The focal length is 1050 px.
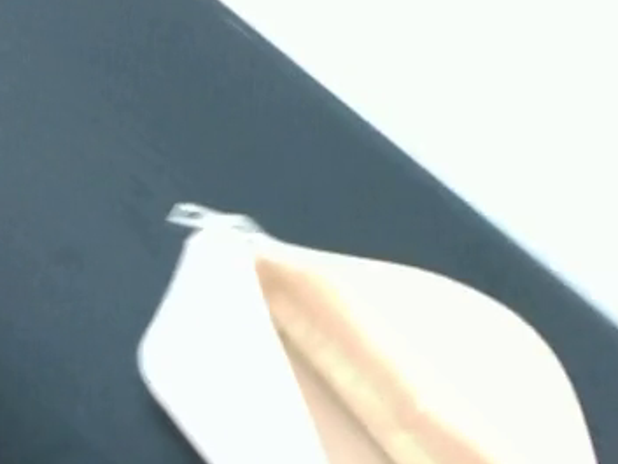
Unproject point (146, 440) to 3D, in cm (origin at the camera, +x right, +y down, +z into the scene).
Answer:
(-6.5, 8.3, 41.3)

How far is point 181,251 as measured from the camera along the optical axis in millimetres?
449

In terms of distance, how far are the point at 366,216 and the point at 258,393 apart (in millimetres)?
104

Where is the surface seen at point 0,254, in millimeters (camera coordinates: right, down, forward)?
(-124, 9, 424)

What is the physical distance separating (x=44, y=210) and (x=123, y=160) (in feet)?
0.138

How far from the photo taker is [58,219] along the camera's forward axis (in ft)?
1.434

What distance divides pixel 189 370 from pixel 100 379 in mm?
36

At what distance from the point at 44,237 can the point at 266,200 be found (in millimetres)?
100

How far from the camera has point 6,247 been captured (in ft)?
1.399

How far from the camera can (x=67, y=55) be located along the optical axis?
0.474 meters

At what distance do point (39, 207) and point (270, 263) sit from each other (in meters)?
0.098

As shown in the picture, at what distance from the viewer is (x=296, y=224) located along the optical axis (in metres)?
0.472

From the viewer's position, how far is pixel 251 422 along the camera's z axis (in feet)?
1.387

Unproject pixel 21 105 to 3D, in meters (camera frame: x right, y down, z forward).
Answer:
(-0.123, -0.054, 0.457)

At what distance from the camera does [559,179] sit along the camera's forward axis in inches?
20.27

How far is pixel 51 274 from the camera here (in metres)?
0.427

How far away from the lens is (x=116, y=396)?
1.363 ft
